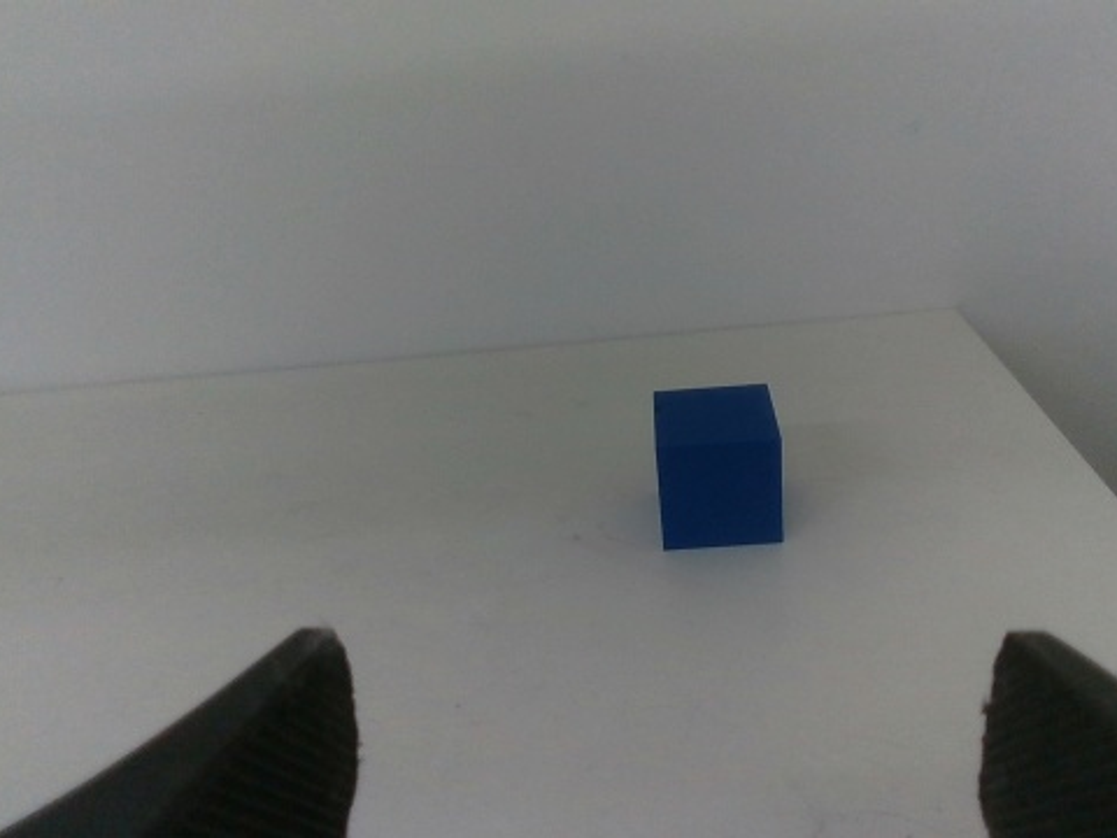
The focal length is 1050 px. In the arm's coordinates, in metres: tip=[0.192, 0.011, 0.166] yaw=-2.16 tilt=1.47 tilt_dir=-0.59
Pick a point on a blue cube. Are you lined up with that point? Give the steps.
Blue cube: pixel (720, 466)
Going straight down, the gripper lands: below the image
Offset right in the image ≈ 0.028 m
Offset up in the image ≈ 0.287 m
Image right, in the arm's axes = (cos(yaw), sin(yaw)) = (cos(-2.16), sin(-2.16)) = (-0.556, -0.831)
Image up, in the arm's axes = (-sin(yaw), cos(yaw)) = (0.831, -0.556)
Move = offset right × image right + offset up × image up = 0.028 × (-0.556, -0.831) + 0.287 × (0.831, -0.556) = (0.223, -0.183) m
Goal = tip + move = (0.192, 0.011) + (0.223, -0.183) = (0.415, -0.172) m
Length of the move = √(0.223² + (-0.183)²) = 0.288 m
Lined up (within 0.02 m)? 0.288 ≥ 0.02, so no
